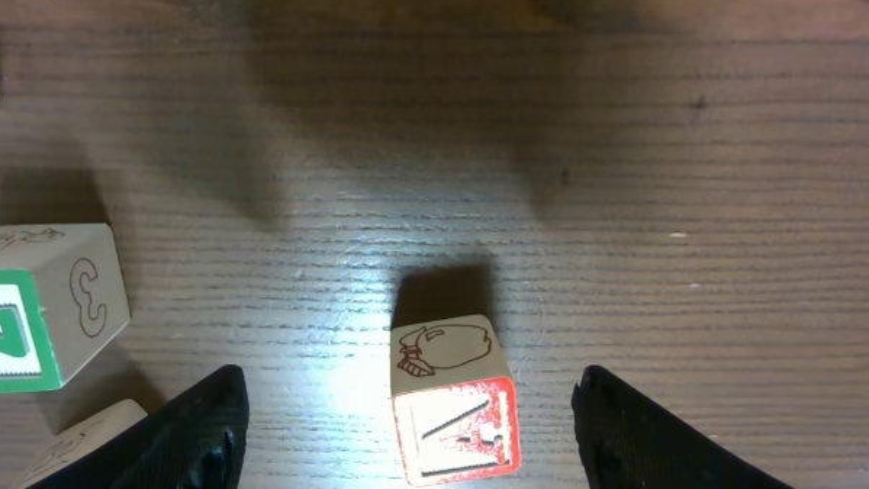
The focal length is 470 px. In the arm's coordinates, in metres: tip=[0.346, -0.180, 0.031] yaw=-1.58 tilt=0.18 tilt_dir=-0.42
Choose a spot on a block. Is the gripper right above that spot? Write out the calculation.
Block: pixel (451, 420)
Spot straight below the gripper: (395, 306)
Gap right in the picture ≈ 0.011 m
Gap up in the picture ≈ -0.014 m
Picture right, in the arm's axes = (cos(yaw), sin(yaw)) = (cos(-1.58), sin(-1.58)) = (-0.009, -1.000)
Picture up, in the arm's axes = (-sin(yaw), cos(yaw)) = (1.000, -0.009)
Move = gap right × picture right + gap up × picture up = 0.011 × (-0.009, -1.000) + (-0.014) × (1.000, -0.009) = (-0.014, -0.011) m
Goal = tip + move = (0.346, -0.180) + (-0.014, -0.011) = (0.332, -0.191) m
Distance to move = √((-0.014)² + (-0.011)²) = 0.018 m
Lined up (within 0.02 m)? 0.018 < 0.02, so yes
